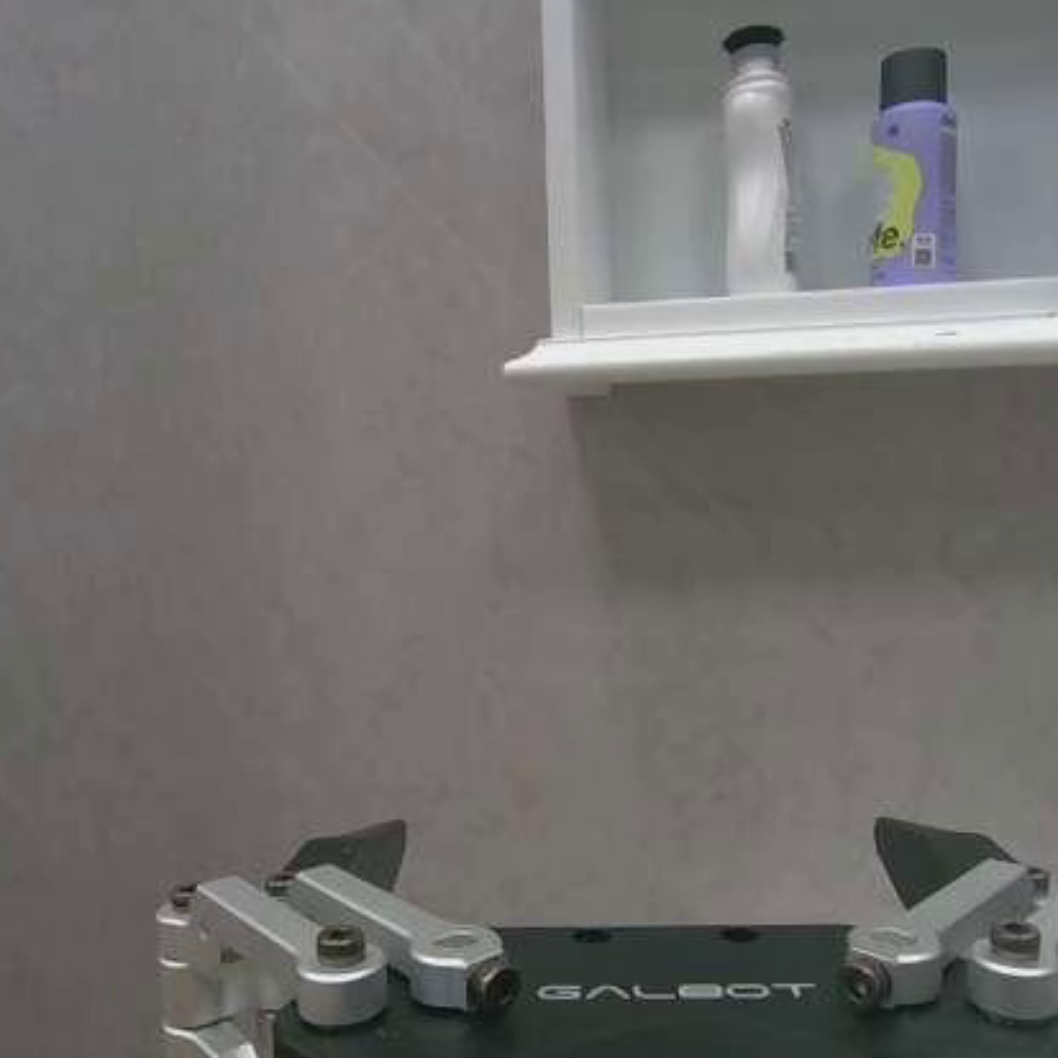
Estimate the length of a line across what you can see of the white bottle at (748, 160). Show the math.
True size: about 3.5 cm
Opposite edges: (726, 161), (790, 160)
Size in the image = sqrt((790 - 726)^2 + (161 - 160)^2) = 64 px
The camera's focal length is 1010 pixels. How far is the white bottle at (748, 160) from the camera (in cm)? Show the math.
Depth = focal length * true size / size in the image = 1010 * 3.5 / 64 = 55.2 cm
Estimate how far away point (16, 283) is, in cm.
73.3
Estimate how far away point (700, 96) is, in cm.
60.8
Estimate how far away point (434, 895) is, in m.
0.725
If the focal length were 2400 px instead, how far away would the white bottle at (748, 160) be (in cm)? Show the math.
Depth = focal length * true size / size in the image = 2400 * 3.5 / 64 = 131.2 cm
